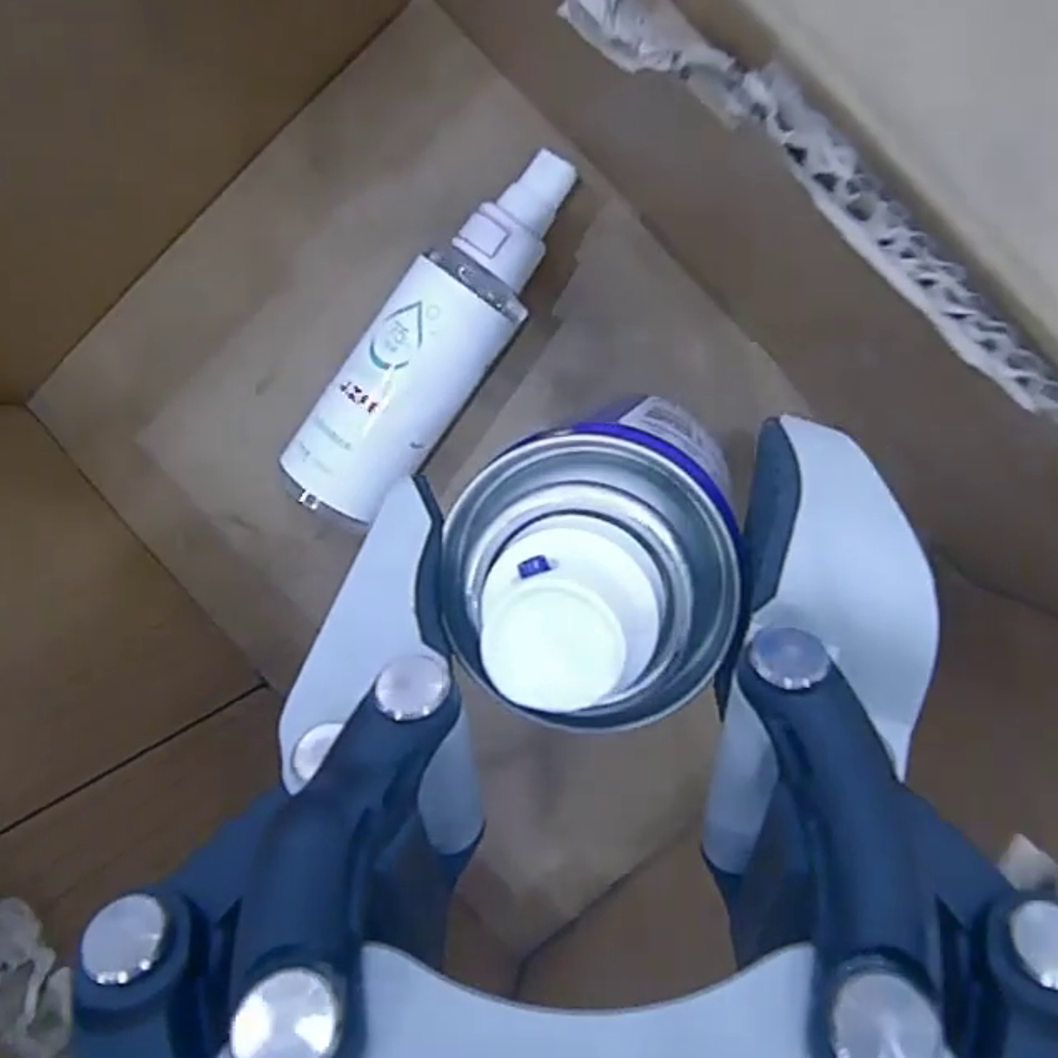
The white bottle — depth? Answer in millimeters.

258 millimeters

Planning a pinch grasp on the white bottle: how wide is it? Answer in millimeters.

39 millimeters

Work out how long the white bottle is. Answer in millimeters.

142 millimeters

